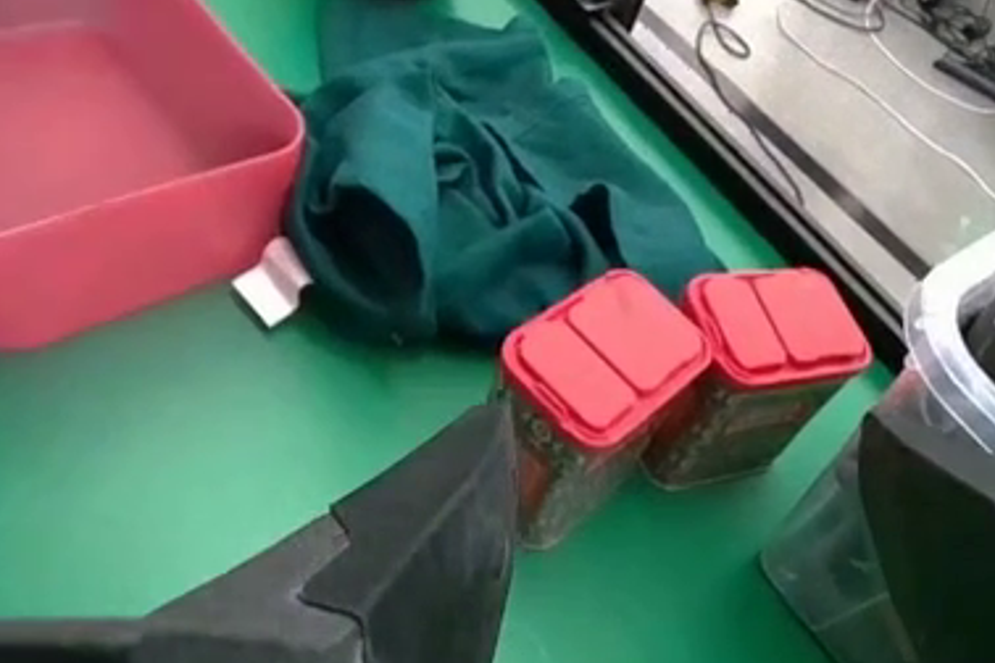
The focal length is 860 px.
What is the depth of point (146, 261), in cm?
30.0
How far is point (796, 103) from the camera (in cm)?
224.7
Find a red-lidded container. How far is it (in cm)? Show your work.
Position in the image: (772, 317)
Edges: (646, 461), (826, 276)
Size in pixels = sqrt((826 - 646)**2 + (461 - 276)**2) = 258 px
Actual size ~ 10.0 cm
Depth = focal length * actual size / size in pixels = 860 * 10.0 / 258 = 33.3 cm
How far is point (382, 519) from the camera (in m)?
0.074
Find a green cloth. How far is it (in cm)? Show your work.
Position in the image: (480, 196)
Edges: (307, 156), (694, 222)
Size in pixels = sqrt((694 - 307)**2 + (222 - 156)**2) = 393 px
Actual size ~ 16.9 cm
Depth = focal length * actual size / size in pixels = 860 * 16.9 / 393 = 37.0 cm
